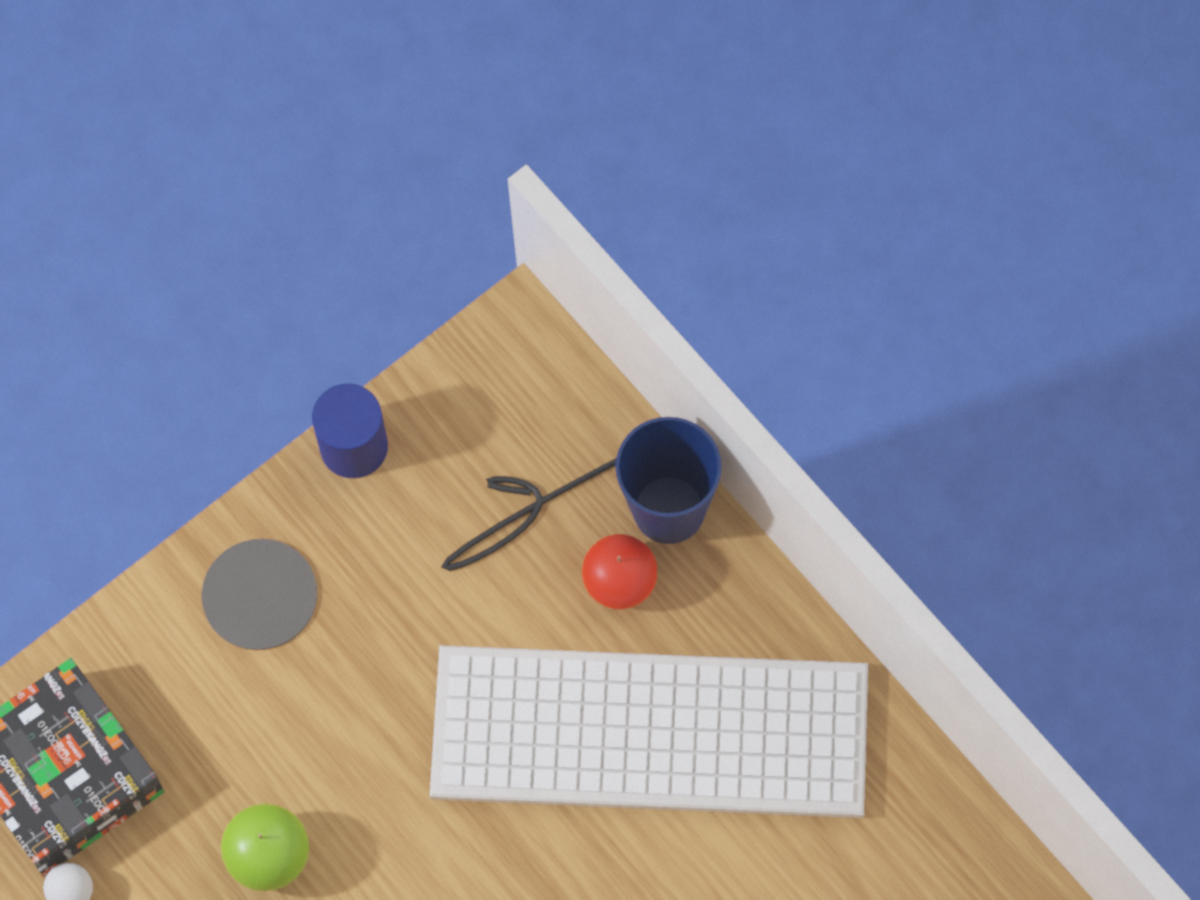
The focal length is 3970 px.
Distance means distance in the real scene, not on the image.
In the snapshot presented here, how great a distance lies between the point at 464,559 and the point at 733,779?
299 mm

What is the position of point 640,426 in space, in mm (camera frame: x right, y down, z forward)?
(33, -19, 3277)

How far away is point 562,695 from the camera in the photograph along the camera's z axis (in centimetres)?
330.0

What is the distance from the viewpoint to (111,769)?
325.1 cm

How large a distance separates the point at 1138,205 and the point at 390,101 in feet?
2.749

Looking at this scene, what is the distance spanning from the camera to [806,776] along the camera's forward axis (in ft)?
10.738

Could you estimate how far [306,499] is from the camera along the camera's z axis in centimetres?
338.1

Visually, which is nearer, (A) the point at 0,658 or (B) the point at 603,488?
(B) the point at 603,488

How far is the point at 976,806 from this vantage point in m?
3.279

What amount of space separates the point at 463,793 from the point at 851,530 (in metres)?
0.393

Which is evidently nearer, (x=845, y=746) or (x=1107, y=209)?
(x=845, y=746)

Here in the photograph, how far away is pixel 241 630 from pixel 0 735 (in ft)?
0.727

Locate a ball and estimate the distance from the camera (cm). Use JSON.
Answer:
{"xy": [68, 883], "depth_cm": 323.3}

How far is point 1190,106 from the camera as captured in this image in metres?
4.413

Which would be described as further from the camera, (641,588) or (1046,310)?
(1046,310)

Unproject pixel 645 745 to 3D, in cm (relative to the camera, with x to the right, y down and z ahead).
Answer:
(3.8, 24.4, 328.5)

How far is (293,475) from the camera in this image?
11.116ft

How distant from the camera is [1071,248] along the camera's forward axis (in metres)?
4.359
